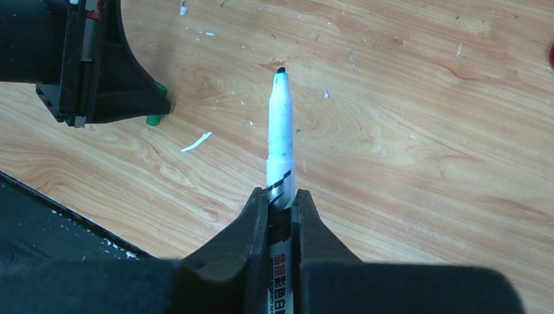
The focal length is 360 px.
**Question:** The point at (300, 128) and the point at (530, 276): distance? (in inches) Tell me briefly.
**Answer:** Around 8.3 in, point to point.

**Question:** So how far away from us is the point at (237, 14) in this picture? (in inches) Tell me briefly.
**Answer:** Estimated at 13.6 in.

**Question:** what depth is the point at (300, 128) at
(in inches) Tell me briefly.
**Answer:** Depth: 12.4 in.

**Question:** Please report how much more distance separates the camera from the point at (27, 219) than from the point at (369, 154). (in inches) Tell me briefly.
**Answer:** Roughly 3.1 in farther from the camera.

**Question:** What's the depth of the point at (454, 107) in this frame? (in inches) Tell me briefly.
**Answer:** It's roughly 11.1 in from the lens.

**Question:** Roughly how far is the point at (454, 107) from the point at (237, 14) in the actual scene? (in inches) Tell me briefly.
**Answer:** Close to 8.5 in.

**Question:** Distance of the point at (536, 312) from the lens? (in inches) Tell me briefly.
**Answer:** I'd estimate 9.8 in.

